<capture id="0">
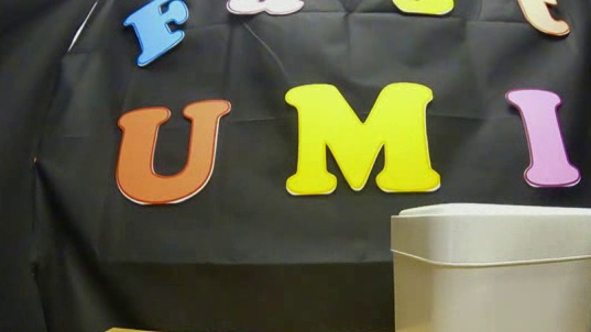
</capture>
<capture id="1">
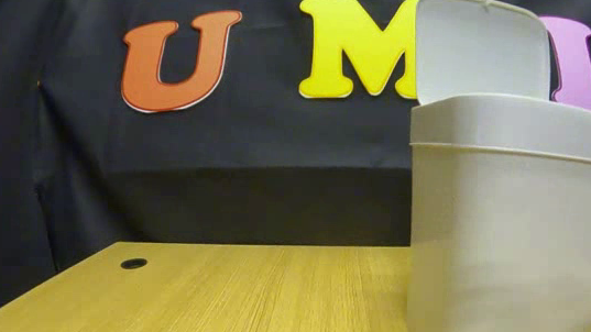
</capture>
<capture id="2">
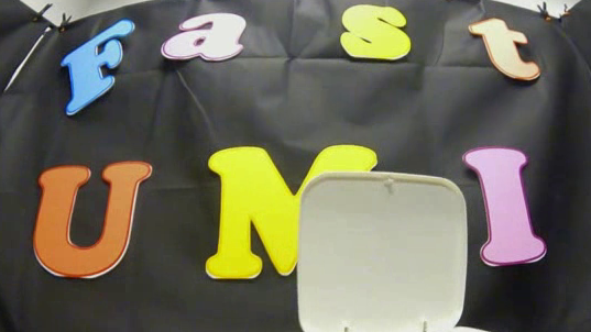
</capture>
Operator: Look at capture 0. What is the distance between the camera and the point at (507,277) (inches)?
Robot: It's 8.7 inches away.
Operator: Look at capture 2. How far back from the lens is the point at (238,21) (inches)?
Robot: It's 34.3 inches away.
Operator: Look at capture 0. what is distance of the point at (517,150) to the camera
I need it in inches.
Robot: That's 28.0 inches.
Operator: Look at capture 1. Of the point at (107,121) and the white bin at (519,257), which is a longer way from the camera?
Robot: The point at (107,121) is further away.
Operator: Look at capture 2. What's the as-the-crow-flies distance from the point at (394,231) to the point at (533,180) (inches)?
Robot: 20.5 inches or so.
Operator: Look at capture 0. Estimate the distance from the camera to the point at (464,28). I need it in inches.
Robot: The camera is 32.6 inches from the point at (464,28).
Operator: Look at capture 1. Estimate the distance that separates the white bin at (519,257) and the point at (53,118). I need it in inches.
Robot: Around 37.2 inches.
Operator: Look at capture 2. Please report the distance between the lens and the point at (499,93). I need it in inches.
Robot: Approximately 29.3 inches.
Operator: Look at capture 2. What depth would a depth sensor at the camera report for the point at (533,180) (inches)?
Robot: Depth: 24.9 inches.
